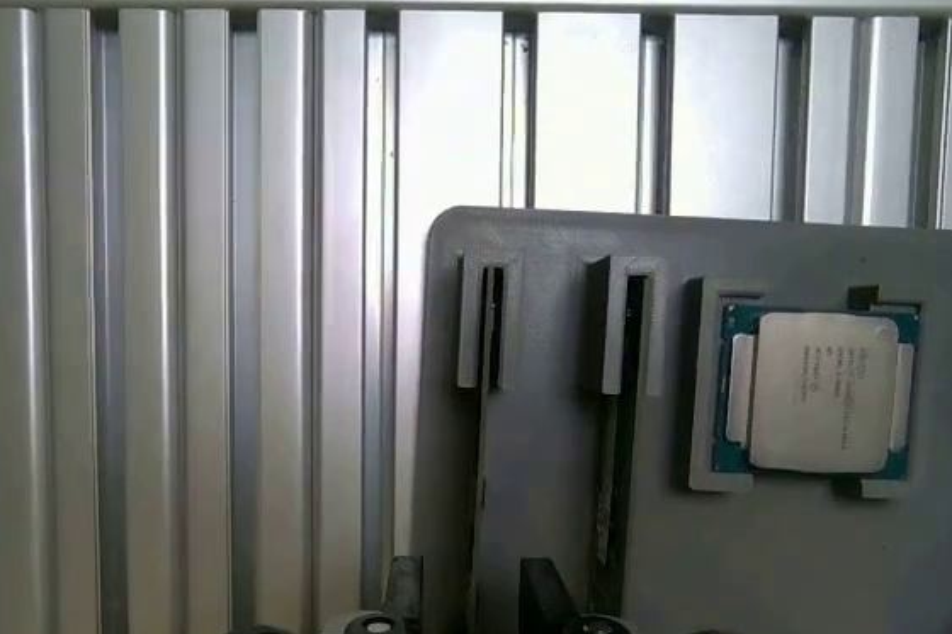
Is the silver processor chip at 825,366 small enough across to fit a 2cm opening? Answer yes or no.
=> no
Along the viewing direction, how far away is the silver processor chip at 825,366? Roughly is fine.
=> About 0.17m.
